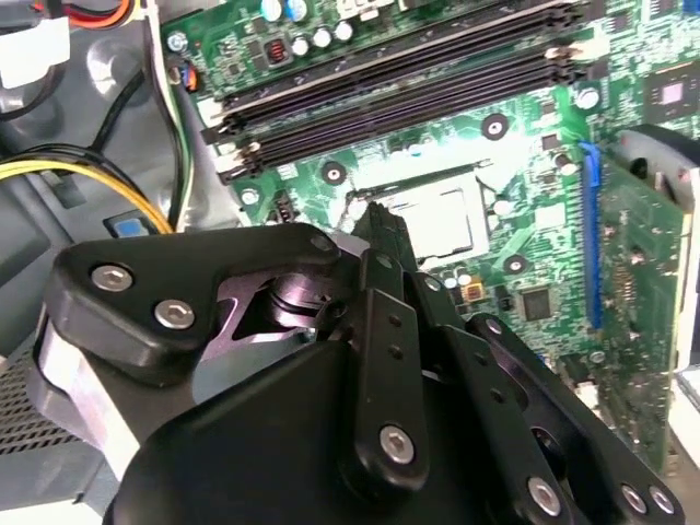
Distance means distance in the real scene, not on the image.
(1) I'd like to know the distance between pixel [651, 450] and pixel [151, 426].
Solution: 23.5 centimeters.
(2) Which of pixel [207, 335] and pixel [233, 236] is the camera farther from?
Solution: Pixel [233, 236].
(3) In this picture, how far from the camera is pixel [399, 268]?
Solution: 12.3 centimeters.
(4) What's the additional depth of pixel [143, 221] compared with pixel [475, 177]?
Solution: 3.6 centimeters.
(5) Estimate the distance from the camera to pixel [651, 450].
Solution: 20.7 centimeters.
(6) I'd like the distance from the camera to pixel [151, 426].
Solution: 6.6 centimeters.
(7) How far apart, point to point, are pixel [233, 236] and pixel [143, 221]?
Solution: 16.4 centimeters.
